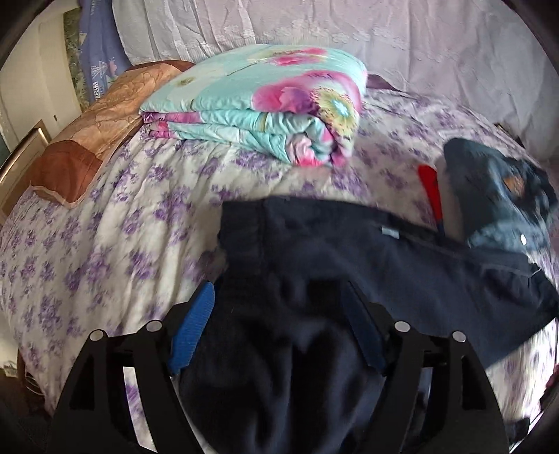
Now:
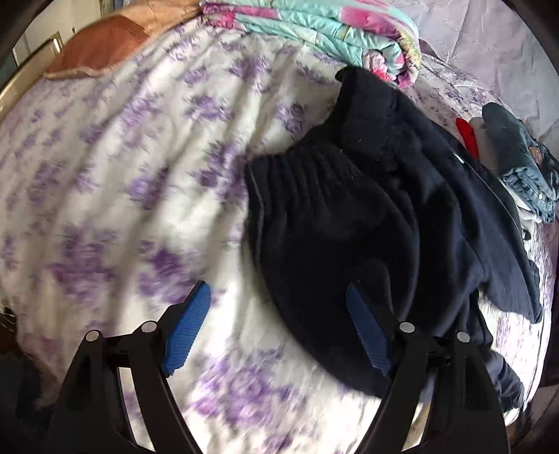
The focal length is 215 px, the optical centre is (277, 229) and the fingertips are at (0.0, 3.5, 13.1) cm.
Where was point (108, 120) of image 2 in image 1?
[80, 271]
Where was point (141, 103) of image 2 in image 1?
[98, 259]
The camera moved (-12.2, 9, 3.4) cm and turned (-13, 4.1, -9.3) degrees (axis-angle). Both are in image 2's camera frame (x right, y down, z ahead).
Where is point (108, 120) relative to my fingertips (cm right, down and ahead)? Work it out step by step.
In image 1: (80, 271)
Lens distortion: too large to triangulate
Estimated depth ≈ 16.0 cm
Right of the camera ≈ -19.0 cm
Down from the camera ≈ -12.2 cm
From the fingertips = (right, down, depth) - fingertips = (-19.0, -12.2, 16.0) - (0.0, 3.5, 13.1) = (-19.0, -15.7, 2.9) cm
Would the fingertips close on that exact spot? no
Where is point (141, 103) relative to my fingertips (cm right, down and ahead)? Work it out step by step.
In image 1: (98, 259)
Lens distortion: too large to triangulate
Estimated depth ≈ 17.5 cm
Right of the camera ≈ -15.4 cm
Down from the camera ≈ -14.2 cm
From the fingertips = (right, down, depth) - fingertips = (-15.4, -14.2, 17.5) - (0.0, 3.5, 13.1) = (-15.4, -17.7, 4.4) cm
Would the fingertips close on that exact spot? no
